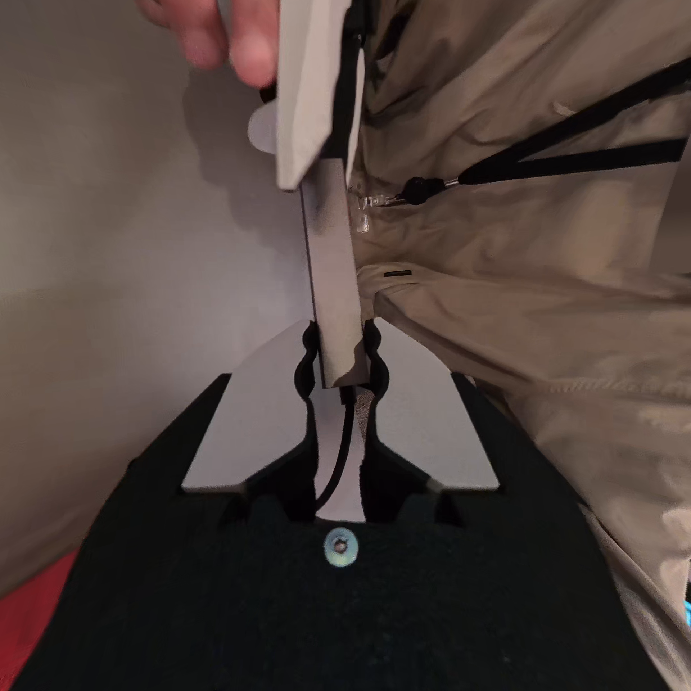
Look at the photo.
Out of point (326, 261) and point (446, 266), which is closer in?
point (326, 261)
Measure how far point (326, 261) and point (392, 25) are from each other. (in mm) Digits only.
436
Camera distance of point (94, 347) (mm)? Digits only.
236
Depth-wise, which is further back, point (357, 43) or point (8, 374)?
point (8, 374)
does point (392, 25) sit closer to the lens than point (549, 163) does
No.
